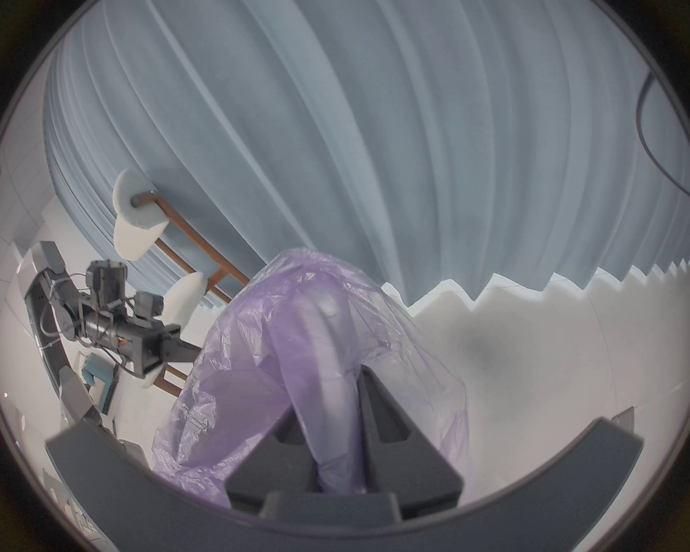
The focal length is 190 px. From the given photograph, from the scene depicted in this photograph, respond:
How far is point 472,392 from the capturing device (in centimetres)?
36.3

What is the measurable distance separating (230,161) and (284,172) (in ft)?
0.588

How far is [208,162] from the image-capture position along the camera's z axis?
1.151 ft

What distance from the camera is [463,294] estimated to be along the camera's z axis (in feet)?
1.784

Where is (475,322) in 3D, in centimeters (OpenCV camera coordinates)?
(39.4, 13.7, 47.1)

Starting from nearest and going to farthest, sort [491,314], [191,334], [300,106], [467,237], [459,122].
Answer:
[459,122] → [300,106] → [467,237] → [491,314] → [191,334]

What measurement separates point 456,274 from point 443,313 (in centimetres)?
13.2

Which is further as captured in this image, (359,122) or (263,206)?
(263,206)

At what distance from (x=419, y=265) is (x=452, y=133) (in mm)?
320

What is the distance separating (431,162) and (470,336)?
0.467 meters

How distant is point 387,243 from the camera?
0.396 meters

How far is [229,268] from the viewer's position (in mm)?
520

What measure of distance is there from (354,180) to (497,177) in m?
0.289

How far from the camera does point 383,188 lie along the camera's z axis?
12.19 inches

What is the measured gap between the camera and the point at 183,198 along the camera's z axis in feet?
1.474

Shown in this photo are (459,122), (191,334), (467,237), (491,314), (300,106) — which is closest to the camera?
(459,122)

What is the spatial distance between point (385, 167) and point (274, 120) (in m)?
0.239

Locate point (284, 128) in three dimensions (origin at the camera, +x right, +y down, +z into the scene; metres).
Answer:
(-0.119, -0.296, 0.302)

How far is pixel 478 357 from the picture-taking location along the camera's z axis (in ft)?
1.341

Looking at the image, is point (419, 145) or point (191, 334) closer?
point (419, 145)

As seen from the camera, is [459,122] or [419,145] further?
[419,145]

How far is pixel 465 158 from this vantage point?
0.853 feet

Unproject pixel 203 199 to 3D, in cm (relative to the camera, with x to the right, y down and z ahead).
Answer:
(-44.6, -24.6, 48.0)
